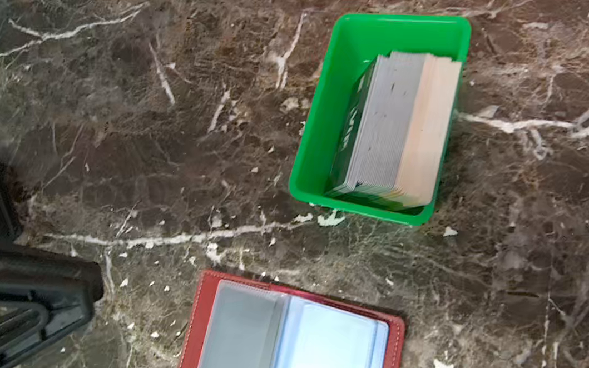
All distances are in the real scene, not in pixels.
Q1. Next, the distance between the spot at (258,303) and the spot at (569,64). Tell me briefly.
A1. It's about 0.264 m.

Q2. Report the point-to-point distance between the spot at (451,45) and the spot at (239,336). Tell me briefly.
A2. Around 0.239 m, point to point.

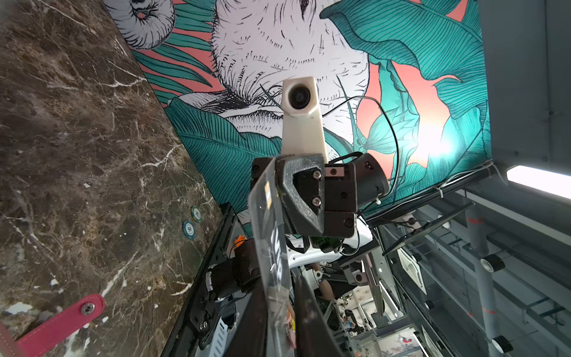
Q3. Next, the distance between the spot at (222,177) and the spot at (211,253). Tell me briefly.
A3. It's about 0.274 m.

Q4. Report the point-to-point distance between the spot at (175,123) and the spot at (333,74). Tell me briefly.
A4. Around 0.516 m, point to point.

